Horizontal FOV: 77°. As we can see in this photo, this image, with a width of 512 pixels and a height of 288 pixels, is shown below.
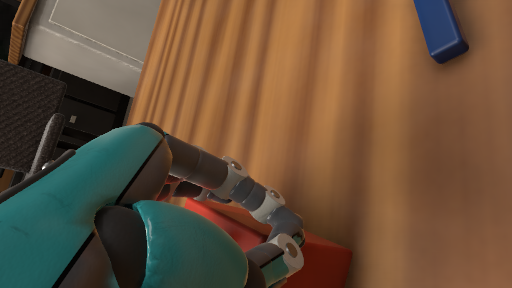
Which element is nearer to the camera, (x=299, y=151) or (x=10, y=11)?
(x=299, y=151)

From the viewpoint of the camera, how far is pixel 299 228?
10.6 centimetres

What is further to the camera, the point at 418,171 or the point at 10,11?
the point at 10,11

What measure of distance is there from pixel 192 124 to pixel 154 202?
271 mm

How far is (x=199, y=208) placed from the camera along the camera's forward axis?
0.509 ft

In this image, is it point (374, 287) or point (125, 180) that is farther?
point (374, 287)

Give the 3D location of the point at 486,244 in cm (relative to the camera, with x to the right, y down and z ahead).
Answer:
(7.8, 3.4, 10.9)

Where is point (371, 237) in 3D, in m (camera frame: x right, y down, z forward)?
(0.051, 0.041, 0.142)

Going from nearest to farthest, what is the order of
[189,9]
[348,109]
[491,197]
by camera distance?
[491,197] → [348,109] → [189,9]

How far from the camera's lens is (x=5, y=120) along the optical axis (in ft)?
4.81

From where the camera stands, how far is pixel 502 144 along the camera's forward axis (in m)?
0.11

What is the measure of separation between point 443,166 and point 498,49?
0.162ft

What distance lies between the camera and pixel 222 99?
0.959 feet

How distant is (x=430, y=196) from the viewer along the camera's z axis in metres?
0.13

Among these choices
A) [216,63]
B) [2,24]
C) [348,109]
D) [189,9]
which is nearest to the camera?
[348,109]

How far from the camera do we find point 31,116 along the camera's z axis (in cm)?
152.9

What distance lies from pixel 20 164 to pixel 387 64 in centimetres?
174.4

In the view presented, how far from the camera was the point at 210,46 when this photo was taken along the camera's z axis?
0.35 m

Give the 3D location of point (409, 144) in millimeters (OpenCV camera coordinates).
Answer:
(67, 0, 141)

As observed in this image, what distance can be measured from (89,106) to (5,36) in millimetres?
693

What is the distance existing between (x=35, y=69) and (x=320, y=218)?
273.3 cm

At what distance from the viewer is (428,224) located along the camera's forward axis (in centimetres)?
12.6
